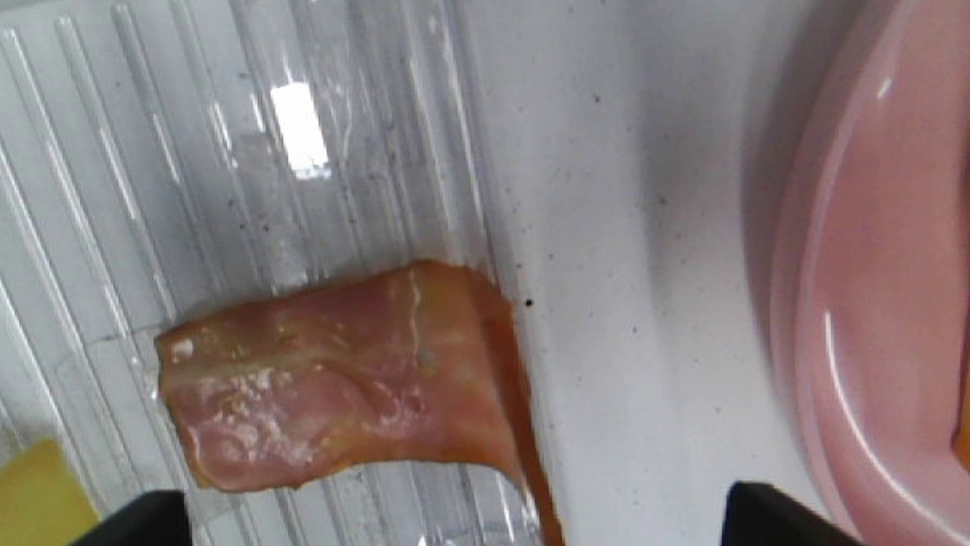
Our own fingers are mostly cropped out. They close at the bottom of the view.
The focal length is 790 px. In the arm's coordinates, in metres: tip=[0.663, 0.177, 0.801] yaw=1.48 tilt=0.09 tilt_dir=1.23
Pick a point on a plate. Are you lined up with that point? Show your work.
Plate: at (871, 266)
Where the gripper would land: (427, 379)
Error right in the image ~ 0.101 m
Error up in the image ~ 0.023 m
Image right, in the arm's axes = (cos(yaw), sin(yaw)) = (cos(1.48), sin(1.48)) = (0.091, 0.996)
Image up, in the arm's axes = (-sin(yaw), cos(yaw)) = (-0.996, 0.091)
Move = error right * image right + error up * image up = 0.101 * (0.091, 0.996) + 0.023 * (-0.996, 0.091) = (-0.014, 0.103) m
Goal = tip + move = (0.663, 0.177) + (-0.014, 0.103) = (0.649, 0.280) m
Length of the move = sqrt((-0.014)**2 + 0.103**2) = 0.104 m
Lined up (within 0.02 m)? 0.104 >= 0.02, so no
